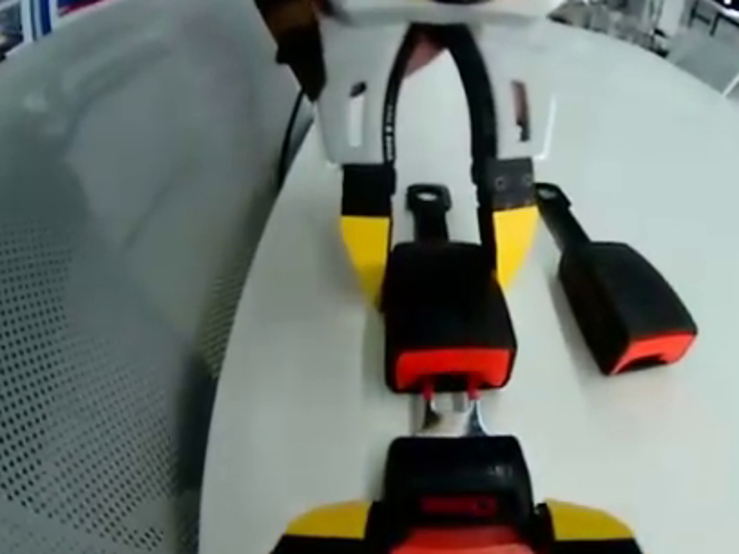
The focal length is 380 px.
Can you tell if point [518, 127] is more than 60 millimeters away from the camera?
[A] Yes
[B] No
[A] Yes
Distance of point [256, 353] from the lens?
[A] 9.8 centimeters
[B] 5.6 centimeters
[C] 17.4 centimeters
[C] 17.4 centimeters
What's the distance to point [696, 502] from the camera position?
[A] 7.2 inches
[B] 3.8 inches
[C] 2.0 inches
[B] 3.8 inches
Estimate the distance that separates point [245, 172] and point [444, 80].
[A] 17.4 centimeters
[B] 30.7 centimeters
[B] 30.7 centimeters
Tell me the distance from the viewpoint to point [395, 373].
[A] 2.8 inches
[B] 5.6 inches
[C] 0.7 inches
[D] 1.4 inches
[B] 5.6 inches
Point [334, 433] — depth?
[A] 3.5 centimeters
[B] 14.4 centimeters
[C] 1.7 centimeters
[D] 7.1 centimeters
[B] 14.4 centimeters
